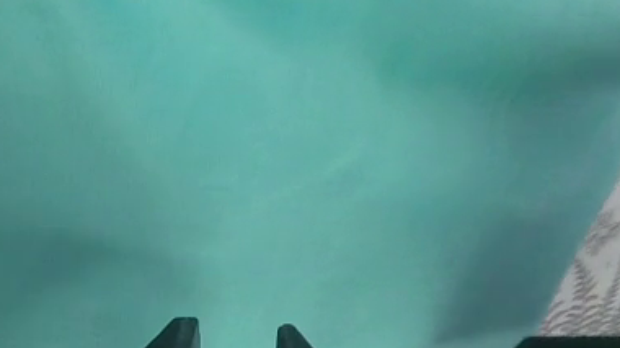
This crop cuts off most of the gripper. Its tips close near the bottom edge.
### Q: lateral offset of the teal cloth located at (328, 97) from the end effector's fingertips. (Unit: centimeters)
Something like 3.0 cm right.

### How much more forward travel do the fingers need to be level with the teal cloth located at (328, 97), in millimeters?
The teal cloth located at (328, 97) is 92 mm ahead.

